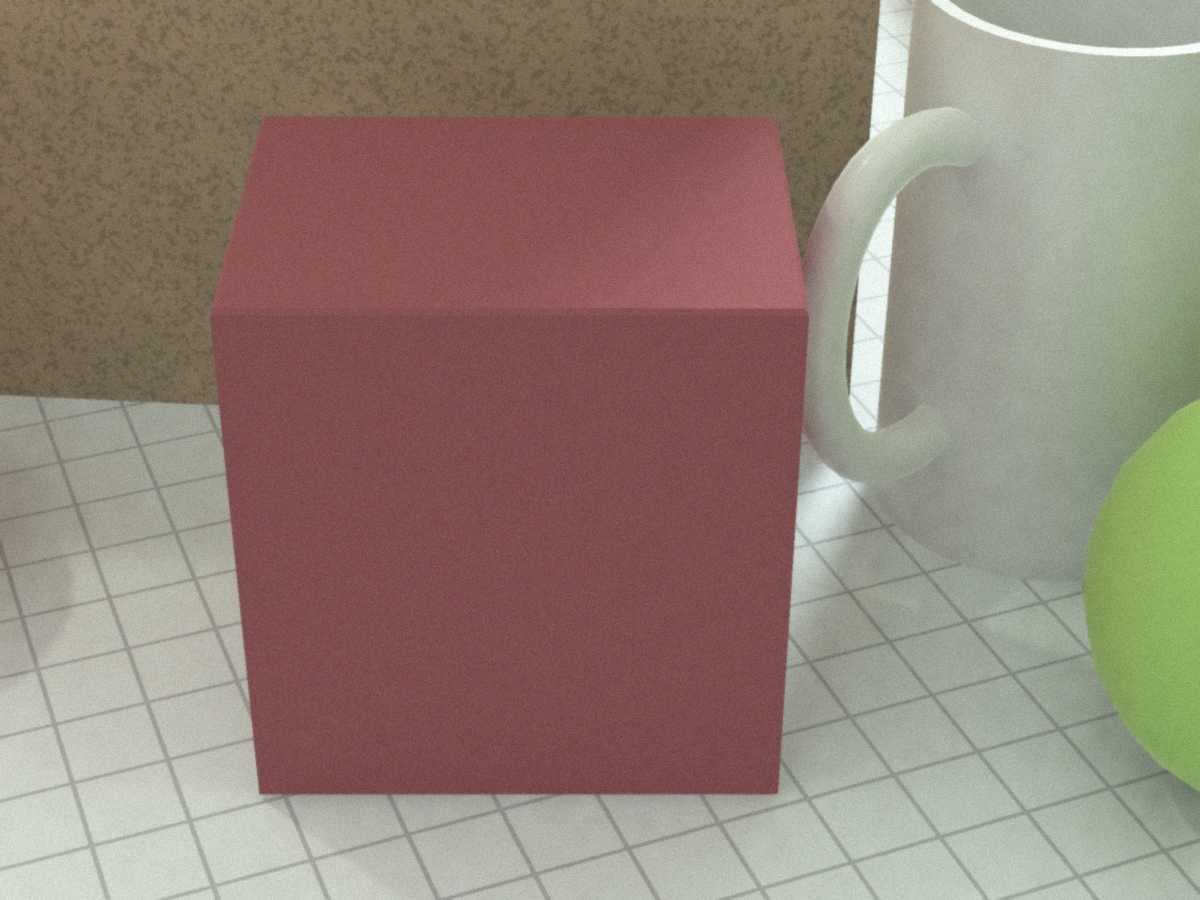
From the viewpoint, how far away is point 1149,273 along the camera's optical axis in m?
0.405

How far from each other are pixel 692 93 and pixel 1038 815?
0.505ft

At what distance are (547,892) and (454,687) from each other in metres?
0.037

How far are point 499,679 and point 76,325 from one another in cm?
15.8

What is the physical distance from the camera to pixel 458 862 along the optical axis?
0.377 metres

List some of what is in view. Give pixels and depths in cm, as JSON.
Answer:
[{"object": "mug", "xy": [1018, 274], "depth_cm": 40.8}]

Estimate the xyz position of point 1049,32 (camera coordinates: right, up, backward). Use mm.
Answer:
(88, 82, -445)

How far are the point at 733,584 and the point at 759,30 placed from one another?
12.4 centimetres

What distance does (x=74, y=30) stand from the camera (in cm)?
44.6

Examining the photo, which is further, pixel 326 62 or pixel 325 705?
pixel 326 62

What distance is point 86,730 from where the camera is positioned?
40.4 cm

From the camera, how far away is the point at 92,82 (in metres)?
0.452

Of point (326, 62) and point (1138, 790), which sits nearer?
point (1138, 790)

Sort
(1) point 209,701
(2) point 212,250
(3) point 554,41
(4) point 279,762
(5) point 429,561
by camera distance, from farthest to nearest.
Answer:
(2) point 212,250, (3) point 554,41, (1) point 209,701, (4) point 279,762, (5) point 429,561

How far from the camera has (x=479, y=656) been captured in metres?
0.373

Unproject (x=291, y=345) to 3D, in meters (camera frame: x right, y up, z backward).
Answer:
(-0.046, 0.016, -0.339)

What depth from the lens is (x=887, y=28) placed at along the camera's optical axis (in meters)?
0.664

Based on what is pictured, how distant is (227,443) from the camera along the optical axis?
0.349 meters
